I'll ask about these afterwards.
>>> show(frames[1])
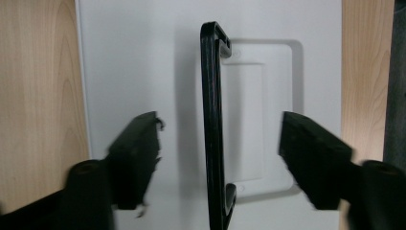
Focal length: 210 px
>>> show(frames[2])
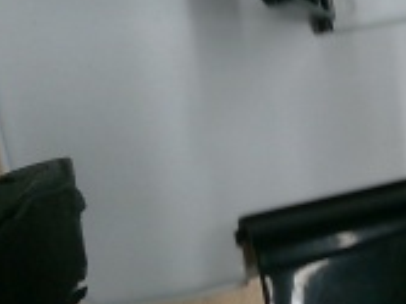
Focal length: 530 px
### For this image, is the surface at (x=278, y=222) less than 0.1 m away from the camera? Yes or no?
No

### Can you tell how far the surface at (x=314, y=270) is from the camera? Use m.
0.134 m

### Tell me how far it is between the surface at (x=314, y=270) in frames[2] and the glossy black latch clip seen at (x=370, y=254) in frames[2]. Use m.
0.016 m

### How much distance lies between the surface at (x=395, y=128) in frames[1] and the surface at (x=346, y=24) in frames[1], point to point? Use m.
1.178 m

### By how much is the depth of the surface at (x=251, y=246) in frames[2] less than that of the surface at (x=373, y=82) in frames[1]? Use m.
0.189 m

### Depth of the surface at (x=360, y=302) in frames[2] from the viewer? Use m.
0.134 m

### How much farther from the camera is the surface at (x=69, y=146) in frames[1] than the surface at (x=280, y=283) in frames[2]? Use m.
0.119 m

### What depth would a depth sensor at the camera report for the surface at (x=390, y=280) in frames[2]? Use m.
0.134 m

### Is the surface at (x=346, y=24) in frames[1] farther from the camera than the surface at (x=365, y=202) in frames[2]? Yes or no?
Yes

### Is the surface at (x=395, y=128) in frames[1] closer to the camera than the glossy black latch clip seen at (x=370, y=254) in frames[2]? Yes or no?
No

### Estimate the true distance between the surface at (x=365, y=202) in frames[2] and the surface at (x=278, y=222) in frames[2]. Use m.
0.024 m

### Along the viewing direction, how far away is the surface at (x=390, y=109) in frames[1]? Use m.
1.103 m

